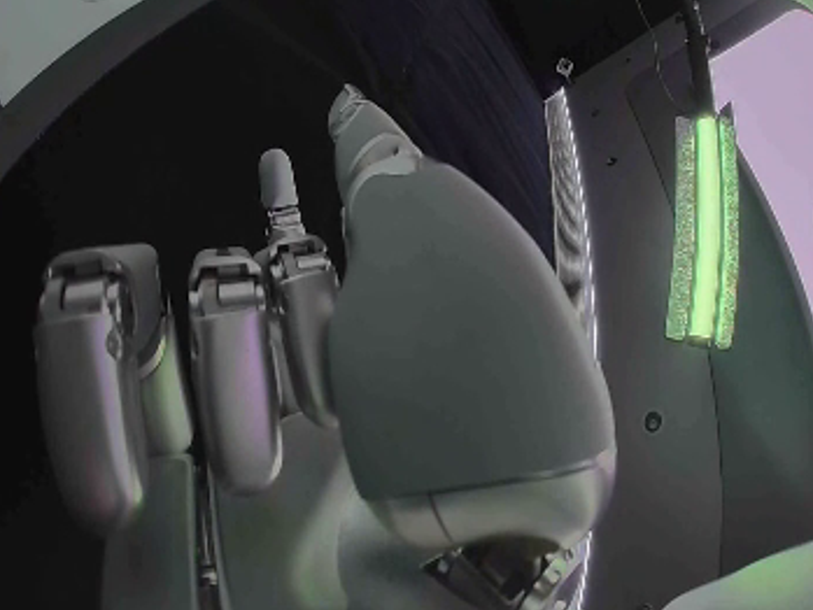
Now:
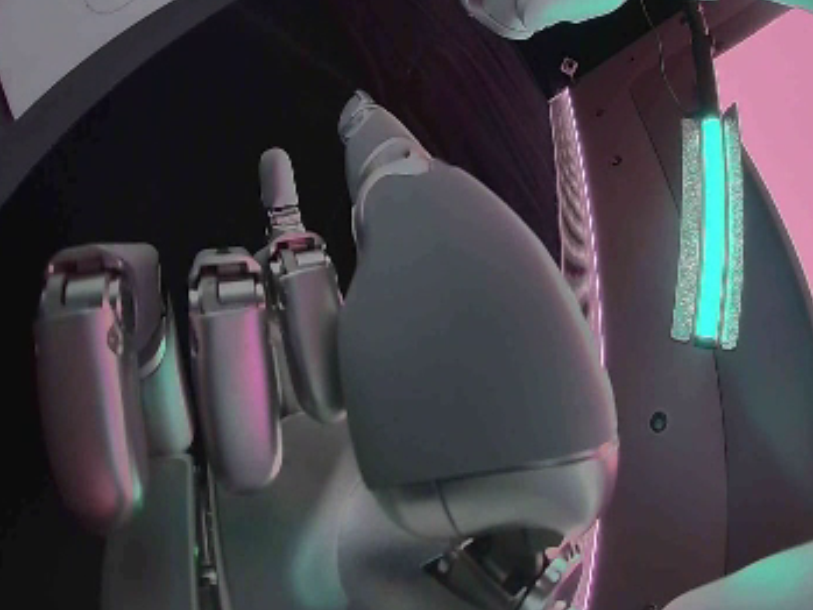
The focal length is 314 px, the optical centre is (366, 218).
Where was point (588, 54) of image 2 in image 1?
[583, 55]
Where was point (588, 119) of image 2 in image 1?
[583, 120]
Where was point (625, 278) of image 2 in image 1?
[620, 278]
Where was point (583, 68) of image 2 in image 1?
[579, 69]
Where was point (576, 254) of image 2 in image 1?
[571, 256]
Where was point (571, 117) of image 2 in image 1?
[567, 117]
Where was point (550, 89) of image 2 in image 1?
[546, 89]
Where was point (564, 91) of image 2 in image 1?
[560, 92]
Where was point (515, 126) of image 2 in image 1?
[511, 126]
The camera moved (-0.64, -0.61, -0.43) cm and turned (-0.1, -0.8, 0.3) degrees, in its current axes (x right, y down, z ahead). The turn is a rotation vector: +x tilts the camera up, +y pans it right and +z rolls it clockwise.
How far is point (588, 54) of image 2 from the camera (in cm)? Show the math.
Match in image 1: (583, 55)
Lens distortion: too large to triangulate
Depth ≈ 215.5 cm
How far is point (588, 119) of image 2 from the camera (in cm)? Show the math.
Match in image 1: (583, 120)
Lens distortion: too large to triangulate
Depth ≈ 203.8 cm
